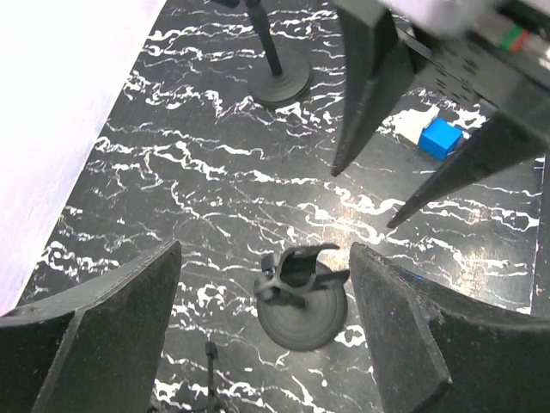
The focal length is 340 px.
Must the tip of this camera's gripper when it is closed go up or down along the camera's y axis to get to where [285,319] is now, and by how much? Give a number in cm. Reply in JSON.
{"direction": "down", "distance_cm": 12.1}

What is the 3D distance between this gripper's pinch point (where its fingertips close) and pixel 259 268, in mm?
322

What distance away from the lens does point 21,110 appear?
509mm

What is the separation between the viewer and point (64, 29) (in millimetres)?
545

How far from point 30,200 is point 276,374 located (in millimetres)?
474

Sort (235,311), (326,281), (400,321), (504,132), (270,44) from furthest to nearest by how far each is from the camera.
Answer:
1. (270,44)
2. (235,311)
3. (326,281)
4. (504,132)
5. (400,321)

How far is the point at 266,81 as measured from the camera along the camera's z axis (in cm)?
55.4

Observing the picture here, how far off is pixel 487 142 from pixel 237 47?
22.68 inches

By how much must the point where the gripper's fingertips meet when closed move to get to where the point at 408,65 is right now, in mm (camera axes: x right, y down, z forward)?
(78, -96, 33)

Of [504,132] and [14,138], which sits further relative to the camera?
[14,138]

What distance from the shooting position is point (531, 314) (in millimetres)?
369

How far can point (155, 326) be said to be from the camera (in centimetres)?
11.7

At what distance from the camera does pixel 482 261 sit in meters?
0.398

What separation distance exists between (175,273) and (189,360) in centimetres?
35.9

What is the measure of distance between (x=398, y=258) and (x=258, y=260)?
18.4cm

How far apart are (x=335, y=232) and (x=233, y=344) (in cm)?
20.0

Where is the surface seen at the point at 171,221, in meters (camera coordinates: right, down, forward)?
(-0.152, 0.019, 0.528)

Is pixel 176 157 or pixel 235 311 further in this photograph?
pixel 176 157

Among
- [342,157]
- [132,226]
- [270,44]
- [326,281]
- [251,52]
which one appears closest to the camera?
[342,157]

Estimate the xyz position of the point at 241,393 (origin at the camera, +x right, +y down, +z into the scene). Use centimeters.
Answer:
(-3.3, 22.9, 41.7)

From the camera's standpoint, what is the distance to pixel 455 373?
67mm

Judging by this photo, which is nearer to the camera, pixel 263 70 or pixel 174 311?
pixel 174 311

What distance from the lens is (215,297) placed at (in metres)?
0.468

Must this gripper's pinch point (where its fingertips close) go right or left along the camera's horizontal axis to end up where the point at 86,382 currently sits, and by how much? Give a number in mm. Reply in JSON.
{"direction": "left", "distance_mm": 38}

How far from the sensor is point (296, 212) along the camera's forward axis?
0.480 metres

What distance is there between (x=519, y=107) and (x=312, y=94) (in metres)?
0.459

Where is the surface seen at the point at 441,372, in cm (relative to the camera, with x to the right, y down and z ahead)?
(3.7, 3.5, 7.2)
